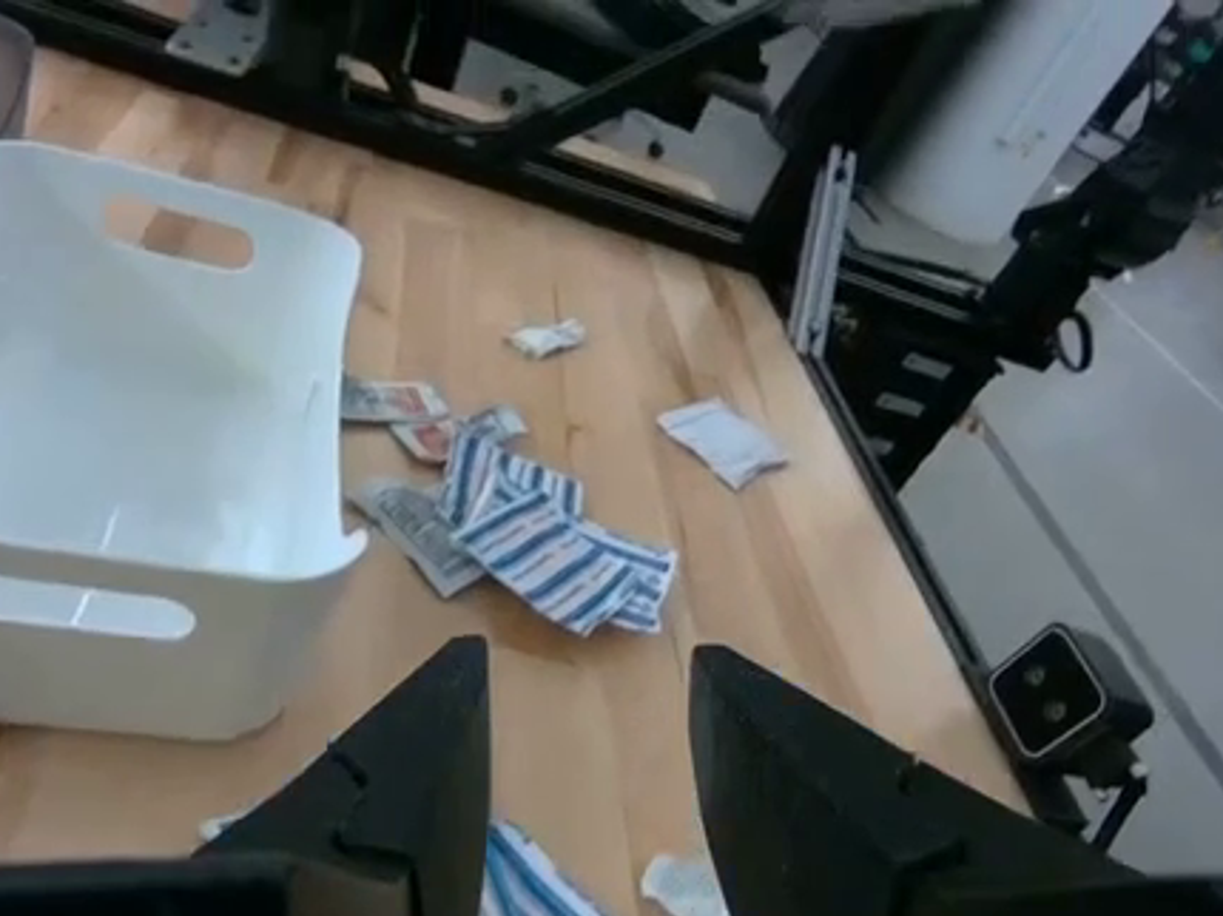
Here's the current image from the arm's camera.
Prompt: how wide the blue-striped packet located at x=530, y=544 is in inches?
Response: approx. 2.6 in

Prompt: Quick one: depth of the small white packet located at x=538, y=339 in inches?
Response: approx. 20.1 in

